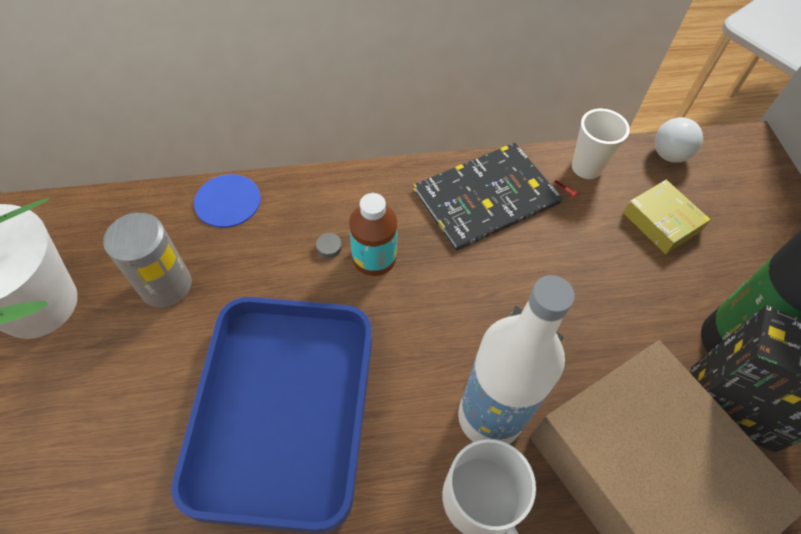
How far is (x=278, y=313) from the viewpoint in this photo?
2.435ft

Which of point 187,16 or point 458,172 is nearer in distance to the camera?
point 458,172

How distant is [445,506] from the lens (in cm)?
62.0

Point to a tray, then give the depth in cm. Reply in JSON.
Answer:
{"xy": [277, 417], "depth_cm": 67.8}

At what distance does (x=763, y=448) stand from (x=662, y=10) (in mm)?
852

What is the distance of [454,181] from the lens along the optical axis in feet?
2.801

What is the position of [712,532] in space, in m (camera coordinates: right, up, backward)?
(0.294, -0.251, -0.553)

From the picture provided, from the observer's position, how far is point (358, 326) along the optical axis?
74.0 cm

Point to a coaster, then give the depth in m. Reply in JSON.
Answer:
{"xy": [227, 201], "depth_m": 0.835}

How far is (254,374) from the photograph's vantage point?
0.704 metres

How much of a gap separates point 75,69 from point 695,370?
3.679ft

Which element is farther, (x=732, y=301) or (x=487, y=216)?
(x=487, y=216)

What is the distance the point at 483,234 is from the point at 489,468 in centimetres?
31.0

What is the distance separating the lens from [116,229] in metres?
0.664

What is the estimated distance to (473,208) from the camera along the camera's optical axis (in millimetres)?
829

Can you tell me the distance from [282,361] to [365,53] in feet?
2.208

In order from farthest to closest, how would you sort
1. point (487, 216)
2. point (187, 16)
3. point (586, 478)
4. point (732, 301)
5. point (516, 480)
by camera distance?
point (187, 16), point (487, 216), point (732, 301), point (516, 480), point (586, 478)

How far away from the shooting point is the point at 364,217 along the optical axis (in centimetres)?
70.1

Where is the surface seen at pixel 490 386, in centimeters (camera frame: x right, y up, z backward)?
(8.1, -10.8, -52.9)
